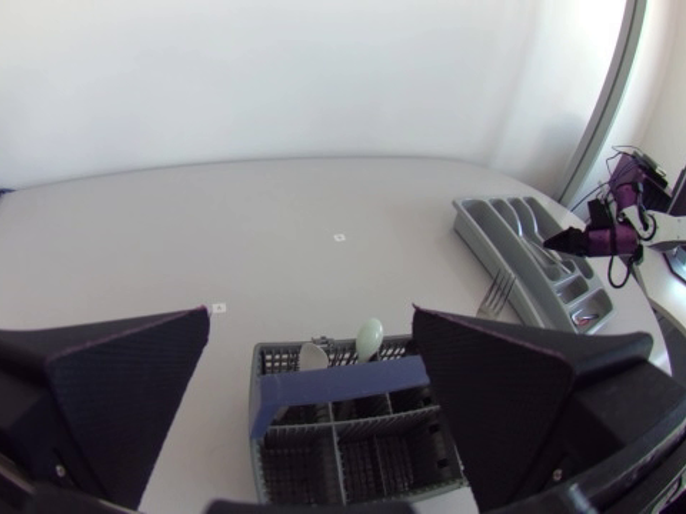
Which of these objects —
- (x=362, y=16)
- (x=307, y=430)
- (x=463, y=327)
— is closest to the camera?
(x=463, y=327)

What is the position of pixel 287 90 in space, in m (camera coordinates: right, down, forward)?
(-0.108, -0.341, 0.595)

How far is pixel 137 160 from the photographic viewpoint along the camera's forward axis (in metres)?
0.57

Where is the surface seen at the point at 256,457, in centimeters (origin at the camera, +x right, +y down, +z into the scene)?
(-5.8, 14.7, 19.7)

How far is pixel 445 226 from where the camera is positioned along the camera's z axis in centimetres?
62.7

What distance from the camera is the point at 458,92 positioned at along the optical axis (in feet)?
2.39

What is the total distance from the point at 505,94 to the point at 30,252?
1200 mm

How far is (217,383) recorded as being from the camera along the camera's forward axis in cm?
33.6

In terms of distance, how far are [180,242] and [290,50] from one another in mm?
419

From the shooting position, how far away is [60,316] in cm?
32.4

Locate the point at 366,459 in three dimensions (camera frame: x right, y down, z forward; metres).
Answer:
(0.029, 0.211, 0.291)

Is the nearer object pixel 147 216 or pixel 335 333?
pixel 335 333

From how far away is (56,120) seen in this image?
42.1 centimetres

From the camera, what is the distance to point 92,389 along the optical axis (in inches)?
1.76

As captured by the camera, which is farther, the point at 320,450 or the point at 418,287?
the point at 418,287

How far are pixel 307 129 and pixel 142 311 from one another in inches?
20.15

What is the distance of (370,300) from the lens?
0.47m

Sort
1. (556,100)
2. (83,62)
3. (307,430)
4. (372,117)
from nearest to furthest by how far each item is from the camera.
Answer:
(307,430), (83,62), (372,117), (556,100)

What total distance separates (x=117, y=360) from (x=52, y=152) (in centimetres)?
74.5

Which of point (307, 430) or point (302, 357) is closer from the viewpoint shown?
point (307, 430)

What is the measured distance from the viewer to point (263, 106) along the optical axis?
1.973ft

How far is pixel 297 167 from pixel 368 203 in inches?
6.99

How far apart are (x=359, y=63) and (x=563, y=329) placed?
2.141 ft
